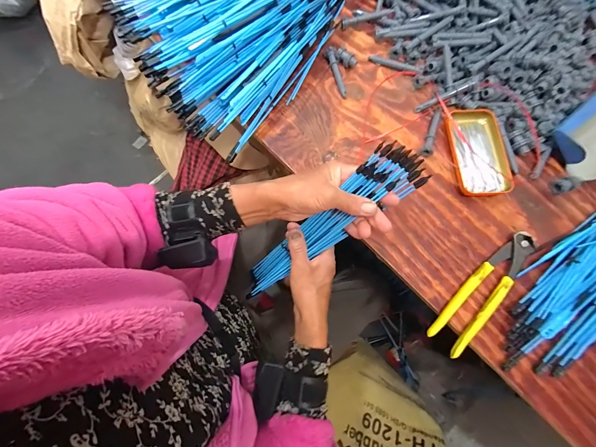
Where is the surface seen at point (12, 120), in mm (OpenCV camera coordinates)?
(-1514, -545, 1519)

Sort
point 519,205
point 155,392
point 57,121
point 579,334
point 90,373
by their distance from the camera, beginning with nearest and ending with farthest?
point 90,373 → point 155,392 → point 579,334 → point 519,205 → point 57,121

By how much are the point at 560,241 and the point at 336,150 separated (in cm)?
35.7

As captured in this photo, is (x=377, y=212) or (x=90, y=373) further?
(x=377, y=212)

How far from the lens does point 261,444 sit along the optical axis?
1.085 feet

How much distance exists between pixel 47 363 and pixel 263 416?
1.010 ft

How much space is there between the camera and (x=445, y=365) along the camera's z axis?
3.340 ft

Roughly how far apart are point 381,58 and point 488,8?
0.20m

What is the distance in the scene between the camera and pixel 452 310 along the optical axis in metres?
0.39

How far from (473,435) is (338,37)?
1.14m

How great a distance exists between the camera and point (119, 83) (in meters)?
1.51

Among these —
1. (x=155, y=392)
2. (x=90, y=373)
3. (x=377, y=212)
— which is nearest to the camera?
(x=90, y=373)

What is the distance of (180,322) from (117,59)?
113.1 cm

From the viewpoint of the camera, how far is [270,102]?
47.8cm

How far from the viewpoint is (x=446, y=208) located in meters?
0.44

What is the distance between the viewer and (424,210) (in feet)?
1.43

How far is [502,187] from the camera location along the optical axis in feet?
1.43

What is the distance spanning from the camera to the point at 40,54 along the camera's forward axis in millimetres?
1521

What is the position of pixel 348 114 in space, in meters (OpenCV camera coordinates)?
(0.086, -0.186, 0.488)

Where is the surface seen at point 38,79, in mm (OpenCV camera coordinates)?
(-1358, -754, 1501)

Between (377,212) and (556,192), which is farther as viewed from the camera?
(556,192)

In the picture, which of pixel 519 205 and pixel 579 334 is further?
pixel 519 205

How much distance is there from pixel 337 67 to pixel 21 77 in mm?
1898
